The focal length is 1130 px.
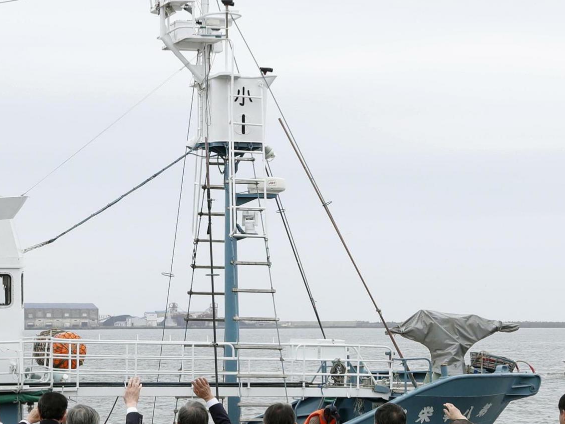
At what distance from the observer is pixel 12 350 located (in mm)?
14736

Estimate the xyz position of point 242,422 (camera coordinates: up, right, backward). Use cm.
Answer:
(-293, -55, -1555)

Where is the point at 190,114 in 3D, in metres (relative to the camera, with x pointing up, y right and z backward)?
(1.37, -1.29, -15.96)

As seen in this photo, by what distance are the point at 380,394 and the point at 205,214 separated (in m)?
3.40

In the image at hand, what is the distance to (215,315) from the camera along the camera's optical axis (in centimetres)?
1490

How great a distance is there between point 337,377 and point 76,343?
3.39 meters

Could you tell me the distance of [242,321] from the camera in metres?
15.6

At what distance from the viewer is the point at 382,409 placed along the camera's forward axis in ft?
22.6

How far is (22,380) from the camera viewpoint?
45.9ft

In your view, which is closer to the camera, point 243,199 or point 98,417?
point 98,417

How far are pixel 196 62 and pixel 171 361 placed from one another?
421 centimetres

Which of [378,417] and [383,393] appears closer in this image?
[378,417]

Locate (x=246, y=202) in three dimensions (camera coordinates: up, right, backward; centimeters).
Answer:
(13, -49, -1529)

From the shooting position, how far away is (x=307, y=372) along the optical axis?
14.3 metres

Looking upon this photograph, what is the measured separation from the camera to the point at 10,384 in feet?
48.4

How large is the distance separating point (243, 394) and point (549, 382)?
6615 cm

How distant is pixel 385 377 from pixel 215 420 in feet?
42.6

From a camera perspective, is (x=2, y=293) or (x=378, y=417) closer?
(x=378, y=417)

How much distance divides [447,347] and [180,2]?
19.2 feet

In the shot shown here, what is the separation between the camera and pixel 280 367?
14791mm

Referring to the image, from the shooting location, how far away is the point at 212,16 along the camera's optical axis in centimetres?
1529
